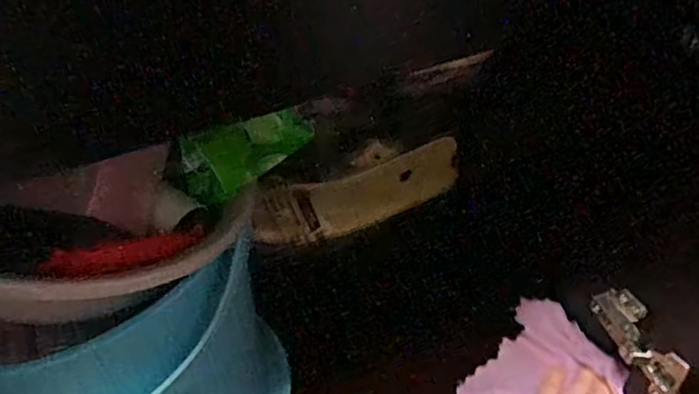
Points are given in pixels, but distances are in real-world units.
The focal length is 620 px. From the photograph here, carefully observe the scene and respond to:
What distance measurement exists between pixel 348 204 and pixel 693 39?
39.6cm

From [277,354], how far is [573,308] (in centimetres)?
31.2

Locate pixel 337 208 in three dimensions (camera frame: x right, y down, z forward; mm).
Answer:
(-14, 13, 744)

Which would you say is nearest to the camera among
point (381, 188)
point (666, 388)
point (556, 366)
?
point (666, 388)

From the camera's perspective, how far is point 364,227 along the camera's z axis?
0.78 meters

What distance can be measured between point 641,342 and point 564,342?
10.2 cm

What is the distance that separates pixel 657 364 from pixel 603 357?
78 mm

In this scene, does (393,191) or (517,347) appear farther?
(393,191)

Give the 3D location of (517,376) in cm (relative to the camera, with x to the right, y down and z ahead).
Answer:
(16.4, 17.6, 60.7)

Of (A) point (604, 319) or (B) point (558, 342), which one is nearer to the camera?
(A) point (604, 319)

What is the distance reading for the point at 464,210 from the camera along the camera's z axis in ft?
2.37

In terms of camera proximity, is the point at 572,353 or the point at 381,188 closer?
the point at 572,353

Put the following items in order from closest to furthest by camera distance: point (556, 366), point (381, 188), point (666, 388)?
point (666, 388) < point (556, 366) < point (381, 188)

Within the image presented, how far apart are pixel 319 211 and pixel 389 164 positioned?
0.331 ft

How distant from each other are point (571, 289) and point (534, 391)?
126mm

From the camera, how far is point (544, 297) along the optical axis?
0.67 metres

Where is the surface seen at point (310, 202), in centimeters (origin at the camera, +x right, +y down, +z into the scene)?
(-4.6, 0.6, 72.0)

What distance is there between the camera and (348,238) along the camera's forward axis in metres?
0.77

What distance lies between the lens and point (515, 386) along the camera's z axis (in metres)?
0.60

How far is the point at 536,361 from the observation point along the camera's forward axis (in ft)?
2.02

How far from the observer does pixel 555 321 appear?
2.129 feet

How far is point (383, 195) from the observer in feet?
2.51

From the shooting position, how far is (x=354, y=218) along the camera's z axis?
76.2 cm
